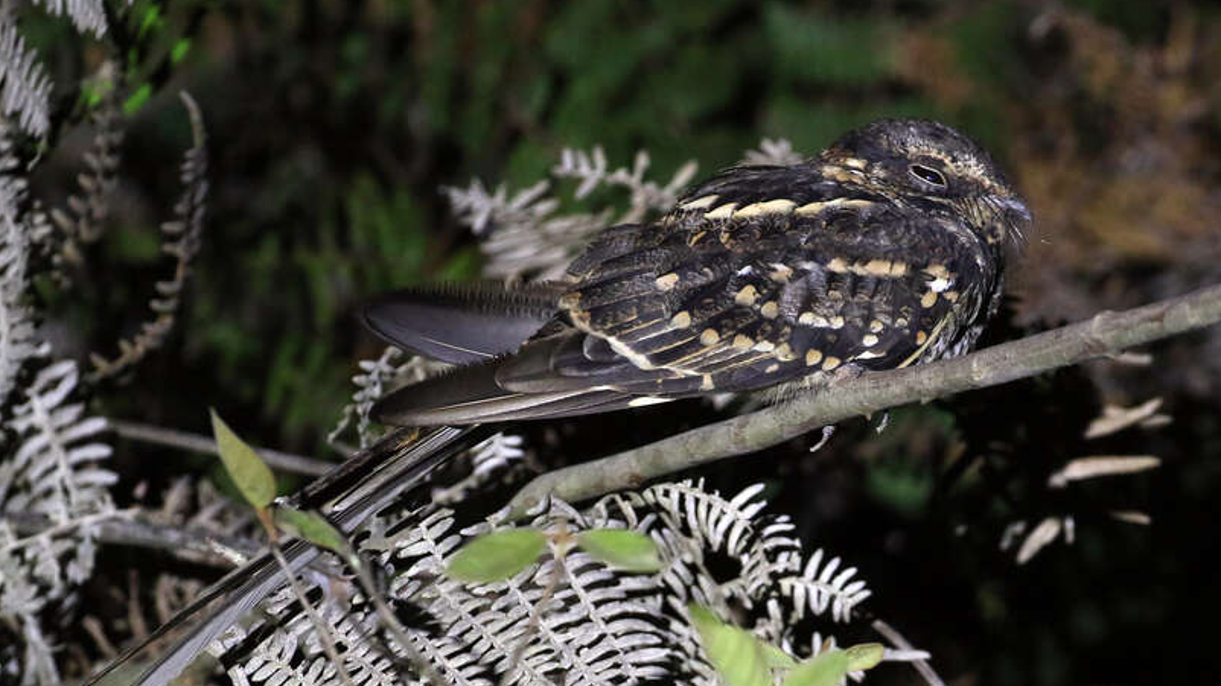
the thin branch at x=210, y=447 depth (from camera) (centimeters) ... 56
the twig at x=104, y=533 range from camera (centimeters) ... 52
